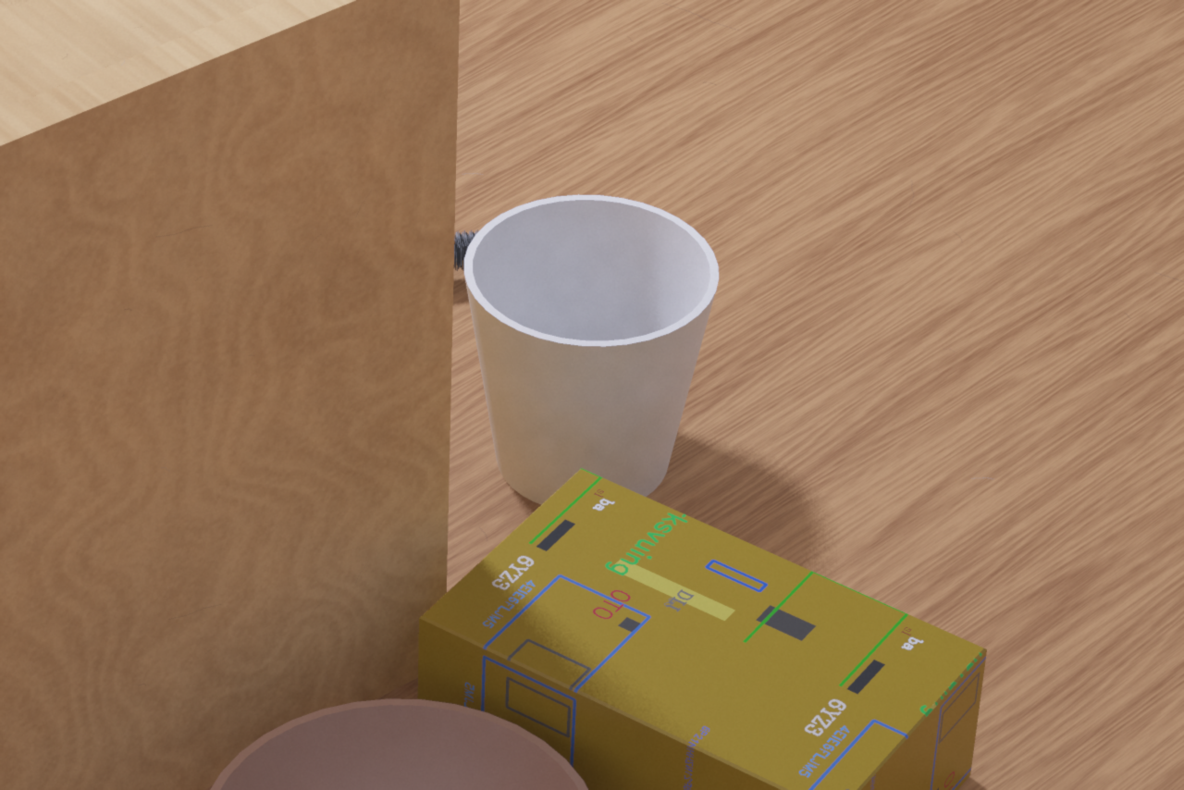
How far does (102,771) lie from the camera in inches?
51.70

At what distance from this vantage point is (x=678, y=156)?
5.428ft

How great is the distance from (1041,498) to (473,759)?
27.1 cm

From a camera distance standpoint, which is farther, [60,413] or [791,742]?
[791,742]

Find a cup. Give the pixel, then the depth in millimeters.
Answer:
[587, 296], 1498 millimeters

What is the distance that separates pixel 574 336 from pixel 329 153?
284mm

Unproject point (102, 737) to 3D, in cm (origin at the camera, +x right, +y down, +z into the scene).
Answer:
(-15.7, 11.0, 130.4)

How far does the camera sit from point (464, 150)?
165.2 centimetres

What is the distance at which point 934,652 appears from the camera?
1.334 meters

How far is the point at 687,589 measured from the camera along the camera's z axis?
1354 millimetres

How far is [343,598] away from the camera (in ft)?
4.434

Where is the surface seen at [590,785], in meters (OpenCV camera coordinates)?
(0.000, 0.128, 1.333)

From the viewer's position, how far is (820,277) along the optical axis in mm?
1593

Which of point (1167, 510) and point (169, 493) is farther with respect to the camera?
point (1167, 510)

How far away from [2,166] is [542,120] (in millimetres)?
545

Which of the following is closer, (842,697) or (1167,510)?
(842,697)

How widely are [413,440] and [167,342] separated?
128mm

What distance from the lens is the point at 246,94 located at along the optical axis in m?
1.199
